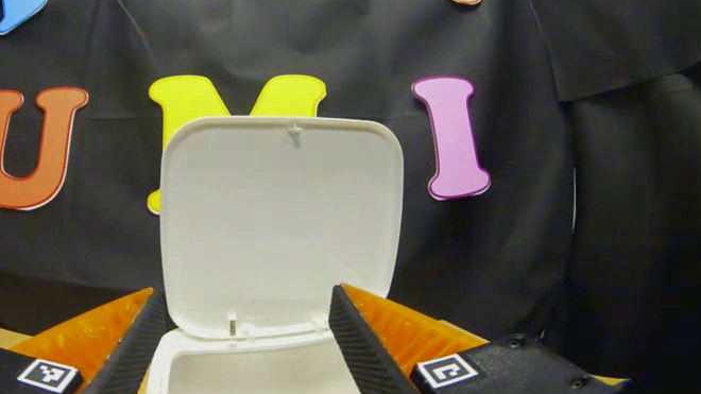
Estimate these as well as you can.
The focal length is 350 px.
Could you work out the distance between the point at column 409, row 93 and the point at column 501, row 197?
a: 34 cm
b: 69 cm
a
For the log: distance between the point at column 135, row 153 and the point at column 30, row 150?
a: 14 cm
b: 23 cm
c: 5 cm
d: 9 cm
b
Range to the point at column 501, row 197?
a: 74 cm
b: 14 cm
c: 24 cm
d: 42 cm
a
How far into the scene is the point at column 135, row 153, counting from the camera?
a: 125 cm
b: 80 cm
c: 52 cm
c
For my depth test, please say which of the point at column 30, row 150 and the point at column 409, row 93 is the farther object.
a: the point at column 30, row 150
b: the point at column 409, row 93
b
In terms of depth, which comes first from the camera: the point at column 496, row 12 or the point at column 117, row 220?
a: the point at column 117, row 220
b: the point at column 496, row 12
a
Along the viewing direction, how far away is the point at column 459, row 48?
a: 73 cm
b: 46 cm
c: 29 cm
a
